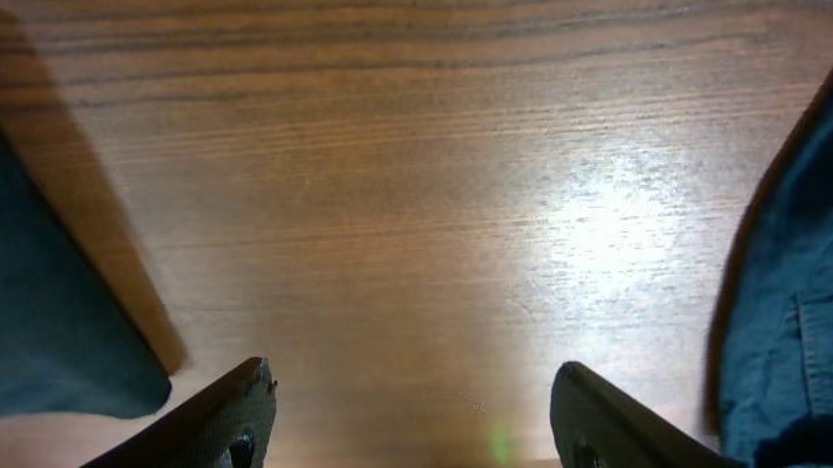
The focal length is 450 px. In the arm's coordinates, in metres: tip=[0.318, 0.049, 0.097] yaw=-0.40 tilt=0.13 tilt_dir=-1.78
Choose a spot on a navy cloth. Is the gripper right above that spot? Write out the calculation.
Navy cloth: pixel (67, 360)
Going straight down, the gripper lands at: (406, 166)
Error right in the picture ≈ -0.174 m
Error up in the picture ≈ -0.099 m
Picture right, in the arm's axes = (cos(yaw), sin(yaw)) = (cos(-0.40), sin(-0.40)) = (0.921, -0.389)
Picture up, in the arm's axes = (-sin(yaw), cos(yaw)) = (0.389, 0.921)
Move = error right × picture right + error up × picture up = -0.174 × (0.921, -0.389) + (-0.099) × (0.389, 0.921) = (-0.199, -0.023) m
Goal = tip + move = (0.318, 0.049) + (-0.199, -0.023) = (0.119, 0.026) m
Length of the move = √((-0.199)² + (-0.023)²) = 0.200 m
Lined up (within 0.02 m)? 0.200 ≥ 0.02, so no
